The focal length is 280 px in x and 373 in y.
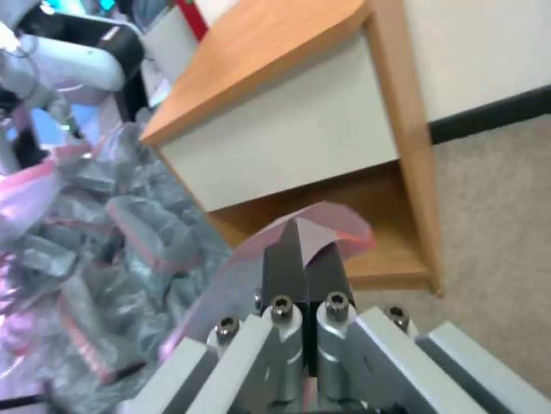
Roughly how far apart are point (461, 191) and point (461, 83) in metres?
0.185

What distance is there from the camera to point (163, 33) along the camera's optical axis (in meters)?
1.007

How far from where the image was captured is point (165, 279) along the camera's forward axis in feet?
2.544

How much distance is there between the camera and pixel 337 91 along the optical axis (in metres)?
0.341

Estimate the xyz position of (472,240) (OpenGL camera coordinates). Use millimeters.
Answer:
(389, -47, -547)

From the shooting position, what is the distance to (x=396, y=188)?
0.625 metres

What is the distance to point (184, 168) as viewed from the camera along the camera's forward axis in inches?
19.64

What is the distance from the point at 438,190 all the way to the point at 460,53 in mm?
224

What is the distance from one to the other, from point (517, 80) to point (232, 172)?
62.4cm

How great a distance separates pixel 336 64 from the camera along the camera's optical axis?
1.045ft

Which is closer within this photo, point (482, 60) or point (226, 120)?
point (226, 120)

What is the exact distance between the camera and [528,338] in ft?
1.422

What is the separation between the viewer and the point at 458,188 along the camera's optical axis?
61.6 centimetres

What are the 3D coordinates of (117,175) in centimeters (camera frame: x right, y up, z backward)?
(-59.4, 9.3, -104.1)

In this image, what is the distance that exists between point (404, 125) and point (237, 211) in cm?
39.3

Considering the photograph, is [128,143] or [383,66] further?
[128,143]

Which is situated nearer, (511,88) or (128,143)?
(511,88)

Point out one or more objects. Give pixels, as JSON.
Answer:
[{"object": "garbage bag", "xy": [338, 230]}]
